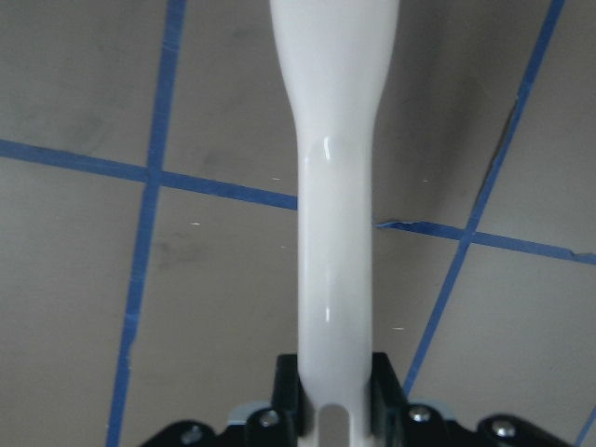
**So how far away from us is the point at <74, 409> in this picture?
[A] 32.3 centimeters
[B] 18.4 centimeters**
[A]

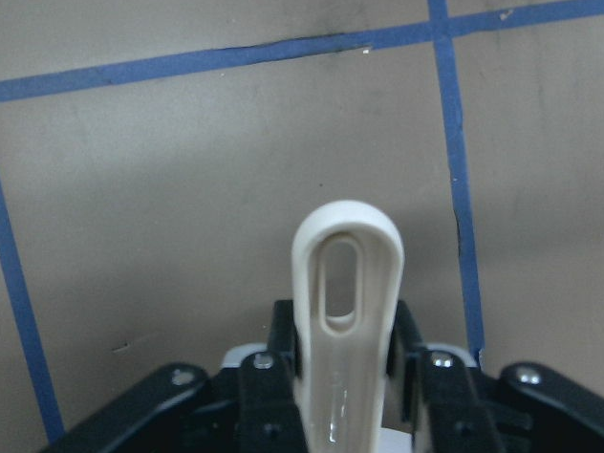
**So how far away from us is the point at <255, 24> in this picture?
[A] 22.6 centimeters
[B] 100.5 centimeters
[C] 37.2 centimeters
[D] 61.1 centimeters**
[A]

